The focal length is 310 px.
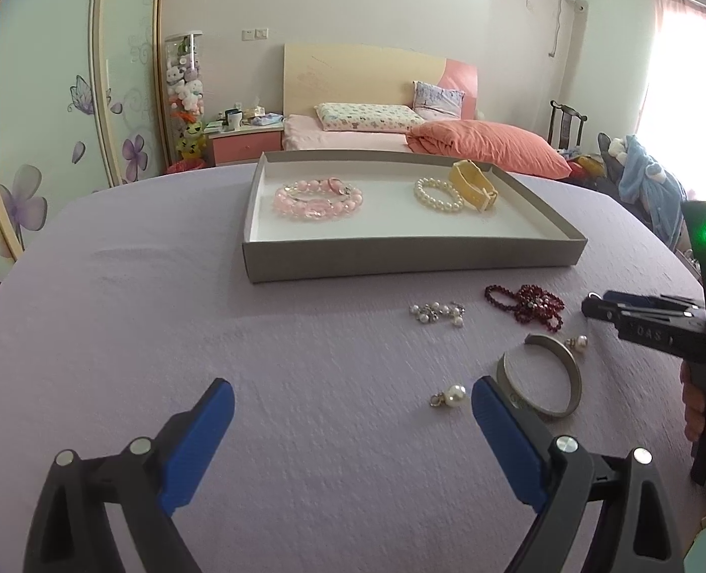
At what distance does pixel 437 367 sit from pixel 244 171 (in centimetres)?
35.2

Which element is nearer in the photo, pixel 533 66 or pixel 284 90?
pixel 284 90

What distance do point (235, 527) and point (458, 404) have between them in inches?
5.09

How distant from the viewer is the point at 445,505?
0.371ft

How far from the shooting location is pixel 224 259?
23.5cm

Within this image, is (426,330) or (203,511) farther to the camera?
(426,330)

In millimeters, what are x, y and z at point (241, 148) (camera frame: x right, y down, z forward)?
(-687, -860, 1698)

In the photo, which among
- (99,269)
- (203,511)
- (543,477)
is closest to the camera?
(543,477)

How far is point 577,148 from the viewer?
1.911 metres

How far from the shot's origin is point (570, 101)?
80.56 inches

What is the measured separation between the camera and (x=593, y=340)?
198 millimetres

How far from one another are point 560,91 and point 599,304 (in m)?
3.338

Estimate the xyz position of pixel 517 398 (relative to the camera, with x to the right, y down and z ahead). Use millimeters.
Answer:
(96, 64, 152)

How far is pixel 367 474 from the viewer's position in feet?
0.410

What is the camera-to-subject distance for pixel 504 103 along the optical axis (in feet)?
7.070

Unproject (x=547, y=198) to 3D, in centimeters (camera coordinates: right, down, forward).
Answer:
(32.7, -15.1, 43.0)

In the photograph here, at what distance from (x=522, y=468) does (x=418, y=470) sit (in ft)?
0.245

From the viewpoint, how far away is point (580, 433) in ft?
0.451

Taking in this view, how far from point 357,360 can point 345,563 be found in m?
0.112

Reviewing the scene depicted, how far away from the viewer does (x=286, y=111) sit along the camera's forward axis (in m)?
1.841

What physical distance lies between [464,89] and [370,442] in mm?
2599

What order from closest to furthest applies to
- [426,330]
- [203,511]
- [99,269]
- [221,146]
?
[203,511], [426,330], [99,269], [221,146]

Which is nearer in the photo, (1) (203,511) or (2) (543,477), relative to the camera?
(2) (543,477)
